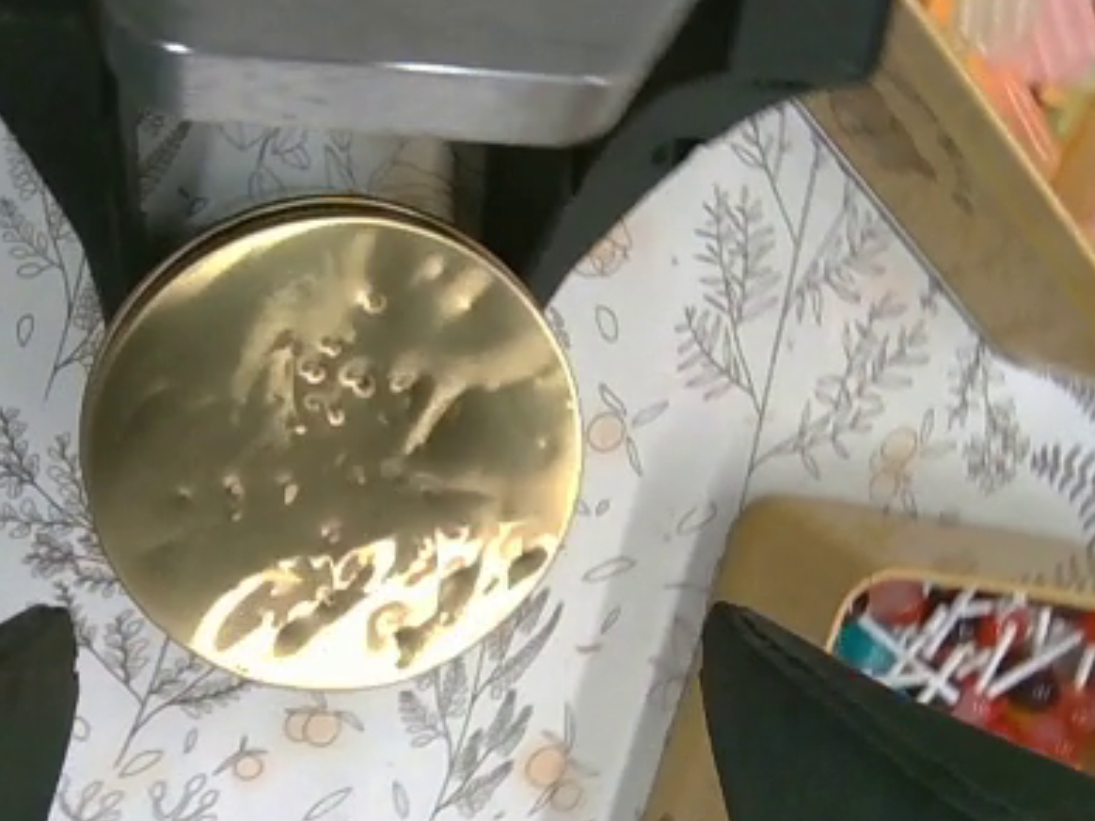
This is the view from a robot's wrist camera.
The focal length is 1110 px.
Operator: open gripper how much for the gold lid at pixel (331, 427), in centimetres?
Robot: 8.1 centimetres
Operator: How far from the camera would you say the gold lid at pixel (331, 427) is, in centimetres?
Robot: 17.9 centimetres
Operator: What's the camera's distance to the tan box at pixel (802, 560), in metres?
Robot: 0.244 metres
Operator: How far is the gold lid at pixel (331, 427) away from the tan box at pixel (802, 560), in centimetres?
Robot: 12.2 centimetres
